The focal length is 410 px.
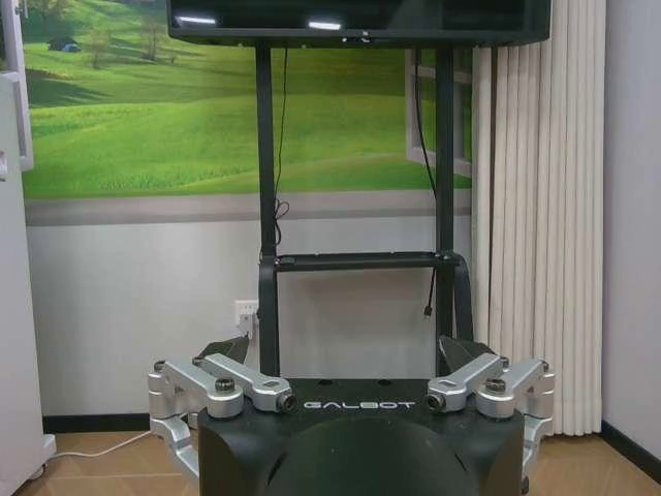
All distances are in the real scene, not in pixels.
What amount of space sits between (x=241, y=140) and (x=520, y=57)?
2.762ft

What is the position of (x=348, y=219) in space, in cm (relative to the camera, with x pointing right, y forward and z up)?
(7.2, 129.8, 10.3)

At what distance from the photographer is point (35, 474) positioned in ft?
3.593

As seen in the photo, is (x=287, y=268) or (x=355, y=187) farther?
(x=355, y=187)

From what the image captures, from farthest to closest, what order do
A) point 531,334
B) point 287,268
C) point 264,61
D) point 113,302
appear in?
point 113,302
point 531,334
point 264,61
point 287,268

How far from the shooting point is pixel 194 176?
4.166 feet

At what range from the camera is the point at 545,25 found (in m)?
1.029

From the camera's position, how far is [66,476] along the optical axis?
1114mm

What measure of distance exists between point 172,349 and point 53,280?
440 mm

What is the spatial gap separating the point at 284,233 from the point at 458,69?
731mm

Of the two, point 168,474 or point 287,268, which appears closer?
point 287,268

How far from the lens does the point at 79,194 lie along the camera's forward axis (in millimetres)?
1264

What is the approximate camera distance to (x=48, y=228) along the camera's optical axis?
1271 mm

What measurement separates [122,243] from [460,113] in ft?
3.735

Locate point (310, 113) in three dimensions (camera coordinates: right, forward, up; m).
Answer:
(-0.048, 1.260, 0.432)

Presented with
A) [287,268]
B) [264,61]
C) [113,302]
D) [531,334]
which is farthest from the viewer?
[113,302]

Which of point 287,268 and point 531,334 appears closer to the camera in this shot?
point 287,268

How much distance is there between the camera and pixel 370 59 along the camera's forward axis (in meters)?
1.247

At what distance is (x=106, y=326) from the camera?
1311 mm

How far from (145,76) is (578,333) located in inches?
59.94

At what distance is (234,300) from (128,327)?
36.0 cm

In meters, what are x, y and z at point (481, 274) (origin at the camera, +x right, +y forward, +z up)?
(0.457, 1.185, -0.067)

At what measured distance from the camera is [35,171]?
1251 mm
